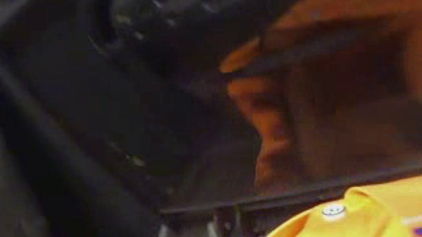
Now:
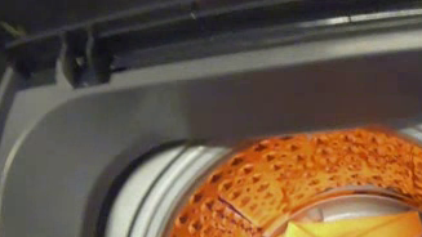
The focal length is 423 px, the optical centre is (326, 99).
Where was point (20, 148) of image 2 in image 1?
out of view
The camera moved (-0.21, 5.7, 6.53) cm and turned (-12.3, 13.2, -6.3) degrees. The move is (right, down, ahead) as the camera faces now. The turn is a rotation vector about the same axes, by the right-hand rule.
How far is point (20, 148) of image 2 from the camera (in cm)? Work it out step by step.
In image 1: out of view, so can't triangulate
Estimated depth ≈ 20.2 cm
